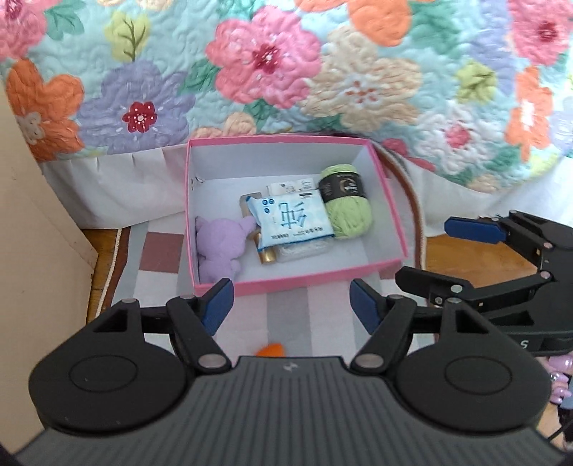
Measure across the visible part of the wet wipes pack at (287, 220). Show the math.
Actual span ≈ 7.3 cm
Edges: (282, 193), (292, 243)
Span in pixels = √((292 - 282)² + (243 - 193)²) = 51 px
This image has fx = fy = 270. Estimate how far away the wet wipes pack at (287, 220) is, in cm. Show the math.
Distance from the camera = focal length × actual span / span in pixels = 270 × 7.3 / 51 = 38.6 cm
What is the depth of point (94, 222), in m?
0.347
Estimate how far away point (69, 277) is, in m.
0.257
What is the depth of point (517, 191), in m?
0.469
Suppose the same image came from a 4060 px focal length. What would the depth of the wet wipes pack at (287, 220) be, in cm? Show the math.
Distance from the camera = focal length × actual span / span in pixels = 4060 × 7.3 / 51 = 581.1 cm
